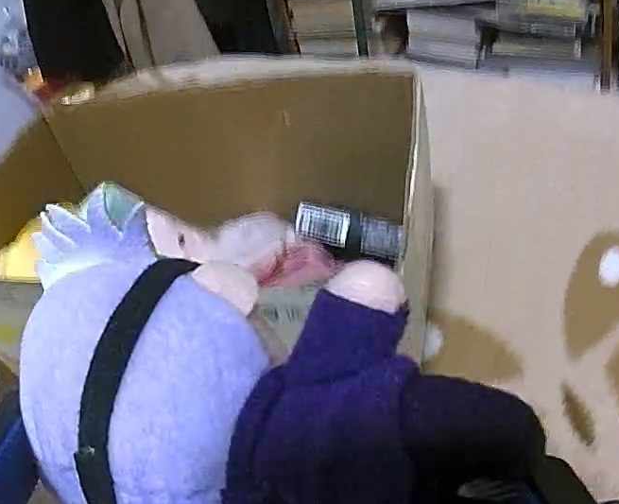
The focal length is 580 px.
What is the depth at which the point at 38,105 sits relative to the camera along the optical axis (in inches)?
51.63

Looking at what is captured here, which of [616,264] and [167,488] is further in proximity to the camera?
[616,264]

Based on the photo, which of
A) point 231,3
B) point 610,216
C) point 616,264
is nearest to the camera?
point 616,264

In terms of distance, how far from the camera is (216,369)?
0.09m

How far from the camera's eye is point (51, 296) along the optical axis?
4.01 inches

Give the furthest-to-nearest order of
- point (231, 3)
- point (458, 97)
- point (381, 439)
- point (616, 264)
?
point (231, 3) > point (458, 97) > point (616, 264) > point (381, 439)

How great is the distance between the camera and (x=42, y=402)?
0.09 meters

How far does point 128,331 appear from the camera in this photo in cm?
9.3

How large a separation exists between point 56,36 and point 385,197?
1022 mm

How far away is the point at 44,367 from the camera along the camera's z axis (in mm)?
94

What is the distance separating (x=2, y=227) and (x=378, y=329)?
0.969ft

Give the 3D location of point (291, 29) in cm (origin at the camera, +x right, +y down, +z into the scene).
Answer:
(-3.2, -47.5, 118.8)

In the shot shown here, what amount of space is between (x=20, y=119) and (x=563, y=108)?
126.6 cm

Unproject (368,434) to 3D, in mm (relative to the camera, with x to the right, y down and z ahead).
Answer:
(9, 26, 82)

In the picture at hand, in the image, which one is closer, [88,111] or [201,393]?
[201,393]

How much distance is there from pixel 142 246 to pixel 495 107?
16.15 inches

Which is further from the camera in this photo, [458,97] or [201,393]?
[458,97]

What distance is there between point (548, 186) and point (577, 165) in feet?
0.11

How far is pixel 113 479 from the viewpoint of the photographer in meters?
0.09

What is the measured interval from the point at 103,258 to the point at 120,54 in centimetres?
121.0

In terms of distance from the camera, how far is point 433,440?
3.24 inches

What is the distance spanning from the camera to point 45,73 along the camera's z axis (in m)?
1.15

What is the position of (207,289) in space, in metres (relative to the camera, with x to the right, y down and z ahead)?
(-0.018, 0.007, 0.103)
